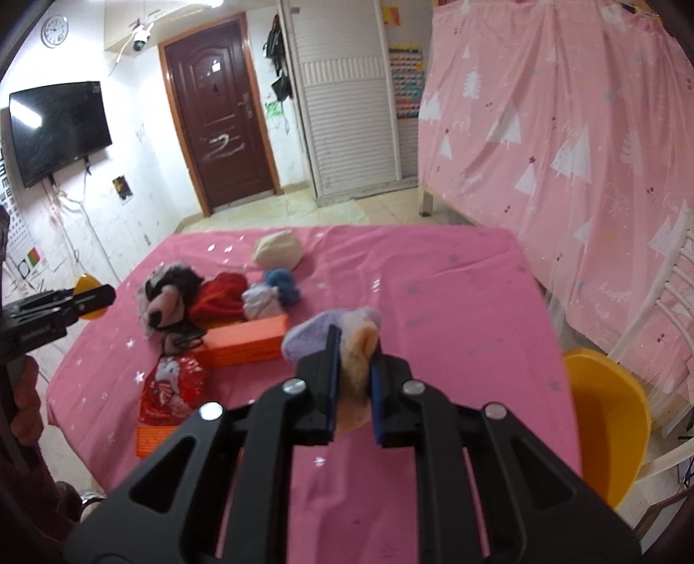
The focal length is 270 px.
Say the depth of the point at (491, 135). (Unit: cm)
104.5 cm

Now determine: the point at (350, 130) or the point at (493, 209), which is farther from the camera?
the point at (350, 130)

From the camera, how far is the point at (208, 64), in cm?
170.8 cm

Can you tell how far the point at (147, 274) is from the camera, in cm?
33.6 cm

